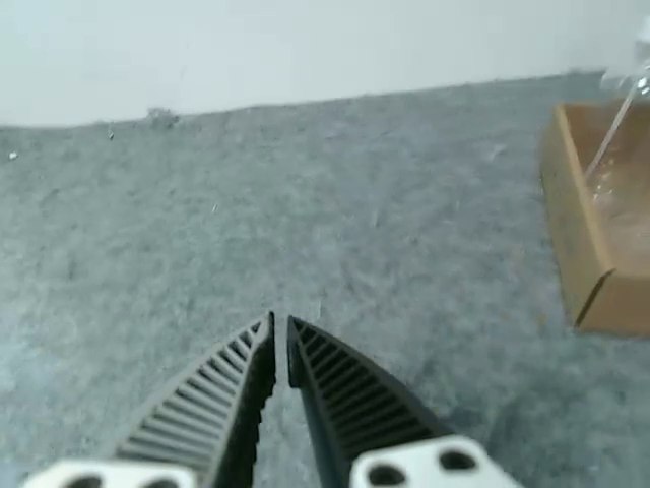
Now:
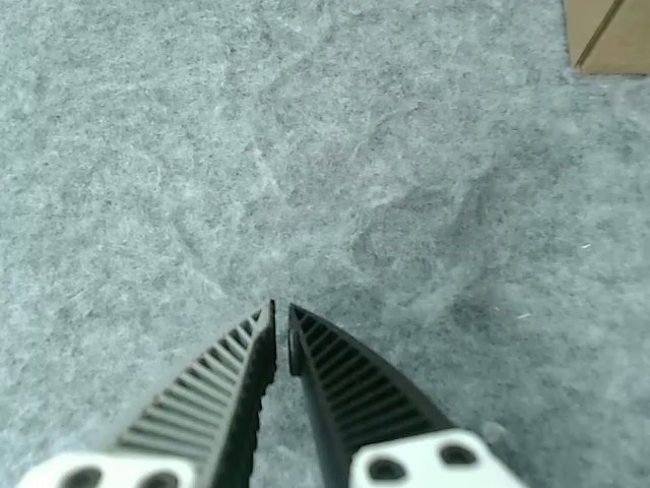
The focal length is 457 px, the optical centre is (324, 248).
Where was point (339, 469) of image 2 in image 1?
on the gripper
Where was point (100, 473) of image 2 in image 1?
on the gripper
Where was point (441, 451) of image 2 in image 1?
on the gripper
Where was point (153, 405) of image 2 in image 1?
on the gripper
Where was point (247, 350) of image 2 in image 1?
on the gripper
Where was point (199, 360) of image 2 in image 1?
on the gripper
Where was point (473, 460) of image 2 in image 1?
on the gripper
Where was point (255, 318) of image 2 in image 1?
on the gripper
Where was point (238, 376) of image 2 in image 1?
on the gripper
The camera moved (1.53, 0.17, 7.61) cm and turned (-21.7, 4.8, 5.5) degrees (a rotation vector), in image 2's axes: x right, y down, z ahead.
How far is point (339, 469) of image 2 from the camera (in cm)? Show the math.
Match in image 1: it moves with the camera, so can't triangulate
Estimated depth ≈ 7.9 cm
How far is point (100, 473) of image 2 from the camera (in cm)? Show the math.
Match in image 1: it moves with the camera, so can't triangulate
Estimated depth ≈ 7.2 cm
